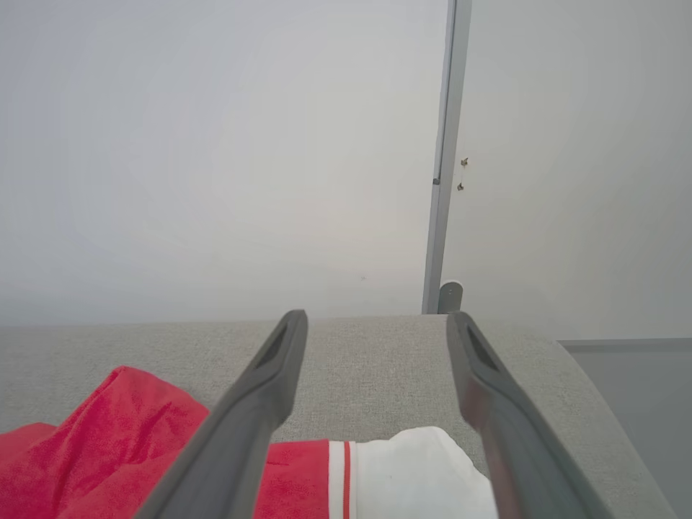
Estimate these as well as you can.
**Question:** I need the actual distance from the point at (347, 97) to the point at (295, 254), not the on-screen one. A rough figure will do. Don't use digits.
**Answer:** two hundred thirty-four millimetres

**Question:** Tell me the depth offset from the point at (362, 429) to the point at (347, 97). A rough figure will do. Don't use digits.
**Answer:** one hundred forty-one millimetres

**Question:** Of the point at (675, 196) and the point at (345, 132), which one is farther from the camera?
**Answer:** the point at (675, 196)

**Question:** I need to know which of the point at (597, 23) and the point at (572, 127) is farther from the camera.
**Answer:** the point at (572, 127)

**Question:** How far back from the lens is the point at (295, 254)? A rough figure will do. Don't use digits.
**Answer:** five hundred forty-three millimetres

